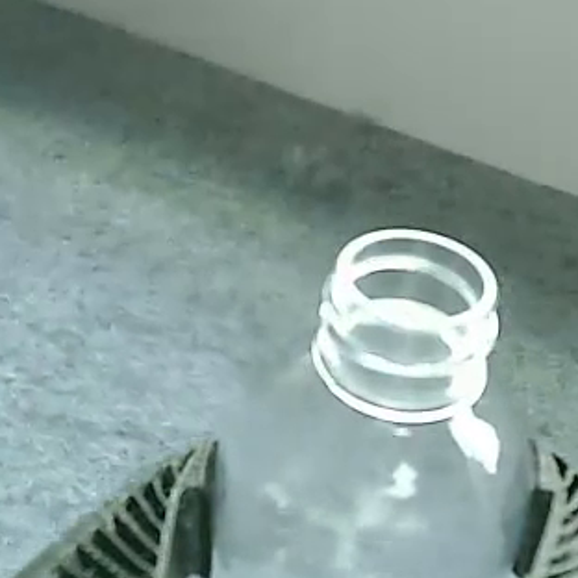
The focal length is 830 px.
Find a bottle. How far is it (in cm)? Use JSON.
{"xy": [375, 480], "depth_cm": 10.2}
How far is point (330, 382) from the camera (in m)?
0.101
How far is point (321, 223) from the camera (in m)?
0.422
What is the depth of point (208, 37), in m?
0.555
